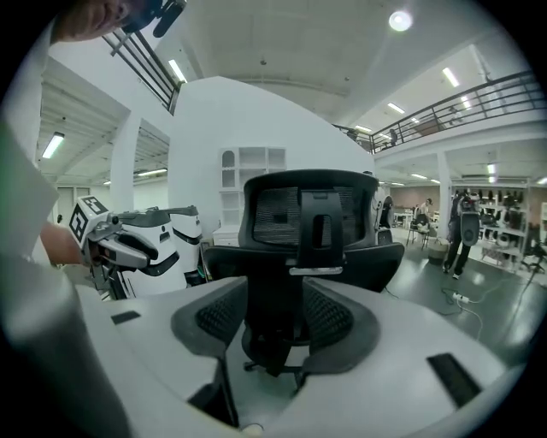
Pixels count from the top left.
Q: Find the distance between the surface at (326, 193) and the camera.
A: 0.202 meters
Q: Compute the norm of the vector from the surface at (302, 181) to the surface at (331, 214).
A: 0.076 meters
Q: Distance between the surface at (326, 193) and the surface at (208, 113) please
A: 2.613 meters
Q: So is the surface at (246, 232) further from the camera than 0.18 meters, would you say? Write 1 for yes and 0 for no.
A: 1
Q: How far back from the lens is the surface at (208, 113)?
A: 1.737 meters
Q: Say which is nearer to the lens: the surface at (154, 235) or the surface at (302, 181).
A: the surface at (302, 181)
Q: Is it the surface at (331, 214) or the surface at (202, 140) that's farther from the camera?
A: the surface at (202, 140)
